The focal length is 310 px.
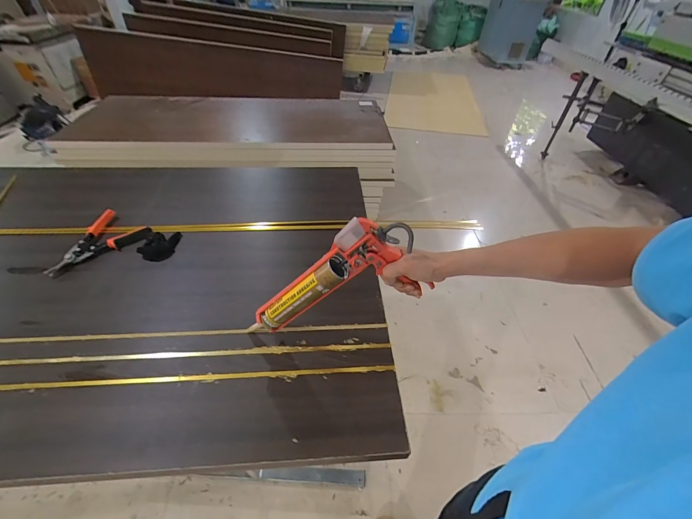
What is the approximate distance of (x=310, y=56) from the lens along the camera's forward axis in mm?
2388

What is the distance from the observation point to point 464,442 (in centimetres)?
129.4

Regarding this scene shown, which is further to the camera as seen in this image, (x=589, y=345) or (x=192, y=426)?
(x=589, y=345)

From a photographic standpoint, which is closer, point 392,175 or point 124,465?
point 124,465

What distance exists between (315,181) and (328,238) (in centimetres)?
28.6

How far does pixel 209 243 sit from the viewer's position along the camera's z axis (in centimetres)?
85.7

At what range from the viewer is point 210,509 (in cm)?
111.4

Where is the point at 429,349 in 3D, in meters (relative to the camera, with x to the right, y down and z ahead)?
(0.440, 0.475, 1.603)

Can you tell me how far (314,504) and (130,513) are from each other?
65.6 centimetres

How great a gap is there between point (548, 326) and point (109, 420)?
193.8 centimetres

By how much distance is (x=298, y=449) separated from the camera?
1.672ft

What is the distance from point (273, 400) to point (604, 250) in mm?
569

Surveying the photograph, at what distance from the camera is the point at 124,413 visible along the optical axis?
0.540m

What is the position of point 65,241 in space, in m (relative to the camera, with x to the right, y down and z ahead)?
(-0.761, -0.049, 0.827)

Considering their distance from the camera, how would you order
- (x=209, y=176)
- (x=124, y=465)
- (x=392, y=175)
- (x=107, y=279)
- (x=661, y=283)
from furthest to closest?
(x=392, y=175), (x=209, y=176), (x=107, y=279), (x=124, y=465), (x=661, y=283)

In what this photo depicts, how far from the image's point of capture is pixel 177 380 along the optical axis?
0.586 m

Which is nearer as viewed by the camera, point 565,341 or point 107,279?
point 107,279

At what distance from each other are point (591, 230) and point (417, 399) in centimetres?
119.1

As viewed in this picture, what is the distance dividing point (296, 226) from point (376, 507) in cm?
107.3

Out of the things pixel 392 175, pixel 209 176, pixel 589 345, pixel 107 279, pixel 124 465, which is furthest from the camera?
pixel 392 175

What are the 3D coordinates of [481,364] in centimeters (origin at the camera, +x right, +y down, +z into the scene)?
(69.4, 53.6, 156.0)

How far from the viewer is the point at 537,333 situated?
1699 mm

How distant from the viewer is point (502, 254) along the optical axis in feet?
1.513
